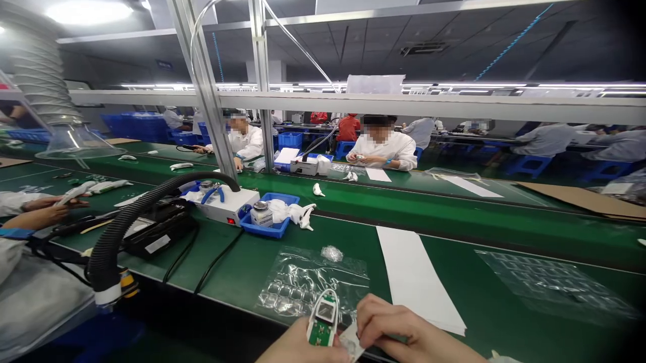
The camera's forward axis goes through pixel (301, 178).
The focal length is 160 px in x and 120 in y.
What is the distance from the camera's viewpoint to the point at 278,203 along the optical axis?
0.609 meters

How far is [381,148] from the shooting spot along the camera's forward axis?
1.147 meters

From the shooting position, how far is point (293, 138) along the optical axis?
328.9cm

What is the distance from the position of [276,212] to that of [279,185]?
0.472 meters

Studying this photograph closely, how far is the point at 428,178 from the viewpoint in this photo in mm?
1031

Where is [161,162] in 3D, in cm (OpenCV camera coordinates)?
(-105.5, -16.4, 118.5)

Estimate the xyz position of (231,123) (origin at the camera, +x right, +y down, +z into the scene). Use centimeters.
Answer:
(-59.0, -63.1, 132.8)

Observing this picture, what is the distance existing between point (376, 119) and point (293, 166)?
637 mm

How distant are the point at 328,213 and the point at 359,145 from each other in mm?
952

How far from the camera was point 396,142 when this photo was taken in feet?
3.513

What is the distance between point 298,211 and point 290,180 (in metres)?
0.453

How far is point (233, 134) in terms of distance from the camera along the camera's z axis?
138.5 cm

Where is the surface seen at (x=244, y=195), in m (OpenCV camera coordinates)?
(-0.197, 0.072, 0.540)

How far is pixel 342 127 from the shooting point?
324.0cm

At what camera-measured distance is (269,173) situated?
0.976 m

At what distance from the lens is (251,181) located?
1557mm
